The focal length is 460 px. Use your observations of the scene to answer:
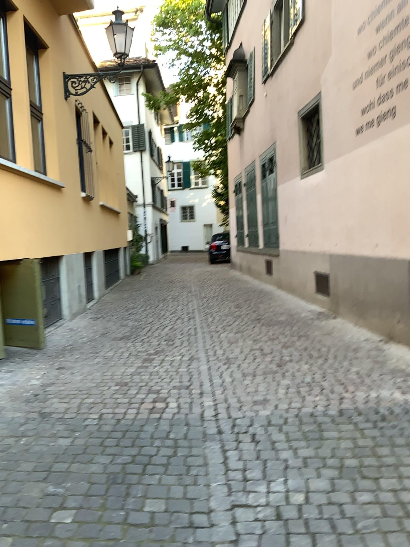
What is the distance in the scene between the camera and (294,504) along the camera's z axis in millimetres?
2201

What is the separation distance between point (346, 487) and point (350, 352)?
2339 mm

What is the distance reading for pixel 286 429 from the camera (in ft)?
9.96

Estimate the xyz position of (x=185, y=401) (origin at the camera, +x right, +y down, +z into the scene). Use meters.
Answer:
(-0.14, 1.05, 3.58)

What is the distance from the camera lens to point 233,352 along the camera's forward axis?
481 centimetres

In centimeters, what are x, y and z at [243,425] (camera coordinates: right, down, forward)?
(27, 108, 313)

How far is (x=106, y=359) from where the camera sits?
4.72 m

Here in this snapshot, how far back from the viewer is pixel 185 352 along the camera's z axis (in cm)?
491

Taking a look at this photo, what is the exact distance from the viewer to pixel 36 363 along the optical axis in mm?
4555

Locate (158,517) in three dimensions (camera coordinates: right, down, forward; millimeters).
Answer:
(-216, 1170, 2146)

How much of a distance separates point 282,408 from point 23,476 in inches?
71.3

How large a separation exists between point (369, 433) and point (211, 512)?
1.22m

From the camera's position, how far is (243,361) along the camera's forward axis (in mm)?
4523

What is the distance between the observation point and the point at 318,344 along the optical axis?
4.88 metres

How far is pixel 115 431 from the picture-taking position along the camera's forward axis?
304 centimetres

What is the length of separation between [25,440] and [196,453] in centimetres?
109

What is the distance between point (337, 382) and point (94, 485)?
86.5 inches
